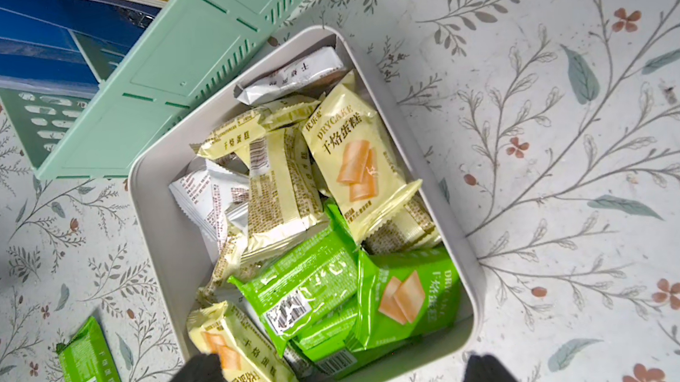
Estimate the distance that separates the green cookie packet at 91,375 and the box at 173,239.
Roughly 15.6 centimetres.
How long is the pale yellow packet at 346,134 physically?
It's about 7.6 centimetres long.
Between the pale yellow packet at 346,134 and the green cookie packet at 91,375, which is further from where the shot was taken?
The green cookie packet is further away.
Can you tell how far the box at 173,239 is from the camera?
It's 29.4 centimetres away.
